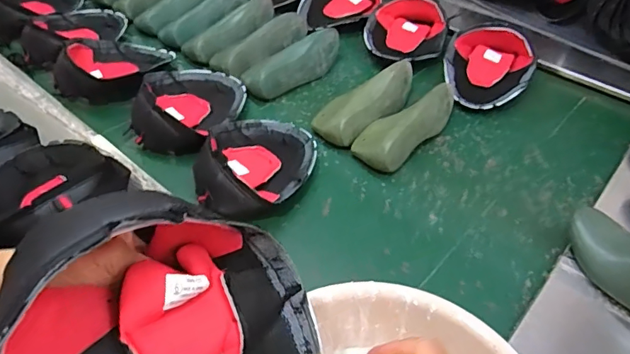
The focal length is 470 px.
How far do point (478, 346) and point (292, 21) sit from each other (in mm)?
837

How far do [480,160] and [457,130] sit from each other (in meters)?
0.087

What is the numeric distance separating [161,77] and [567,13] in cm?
98.2

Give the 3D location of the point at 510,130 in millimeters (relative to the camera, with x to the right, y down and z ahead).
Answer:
(388, -92, 933)

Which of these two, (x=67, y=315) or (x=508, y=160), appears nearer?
(x=67, y=315)

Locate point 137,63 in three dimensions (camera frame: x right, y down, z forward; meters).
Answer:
(-0.396, -0.254, 1.051)

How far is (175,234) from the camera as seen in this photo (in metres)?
0.357

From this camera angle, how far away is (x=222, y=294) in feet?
1.160

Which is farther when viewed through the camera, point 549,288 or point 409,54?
point 409,54

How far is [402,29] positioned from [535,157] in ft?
1.542

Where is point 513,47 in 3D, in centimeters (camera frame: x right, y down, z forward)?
(44.2, -28.8, 104.7)

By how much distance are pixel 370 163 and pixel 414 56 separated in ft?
1.281

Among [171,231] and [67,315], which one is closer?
[67,315]

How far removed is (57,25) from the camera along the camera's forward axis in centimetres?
111.4

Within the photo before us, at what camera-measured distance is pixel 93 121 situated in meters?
0.924

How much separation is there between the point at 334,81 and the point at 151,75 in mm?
382

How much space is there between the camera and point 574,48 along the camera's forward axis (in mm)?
1131

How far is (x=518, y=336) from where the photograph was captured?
59.1cm

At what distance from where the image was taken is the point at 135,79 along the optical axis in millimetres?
928

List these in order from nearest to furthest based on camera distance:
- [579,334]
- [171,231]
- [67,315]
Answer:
[67,315]
[171,231]
[579,334]

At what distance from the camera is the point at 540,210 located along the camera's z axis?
30.44 inches

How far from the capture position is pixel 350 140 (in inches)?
34.31

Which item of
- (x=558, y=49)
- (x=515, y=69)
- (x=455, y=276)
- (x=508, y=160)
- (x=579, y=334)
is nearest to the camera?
(x=579, y=334)
